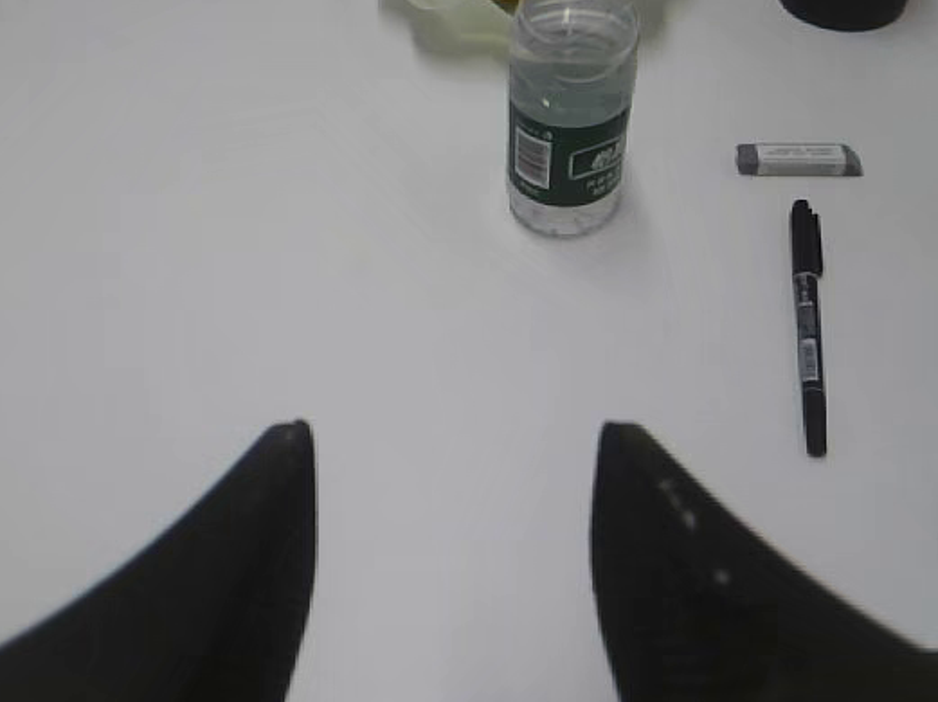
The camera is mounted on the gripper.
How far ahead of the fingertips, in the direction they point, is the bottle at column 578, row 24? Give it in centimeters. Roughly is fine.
28 centimeters.
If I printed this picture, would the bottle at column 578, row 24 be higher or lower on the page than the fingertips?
Higher.
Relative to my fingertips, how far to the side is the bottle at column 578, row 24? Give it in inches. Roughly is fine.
Right: 2 inches.
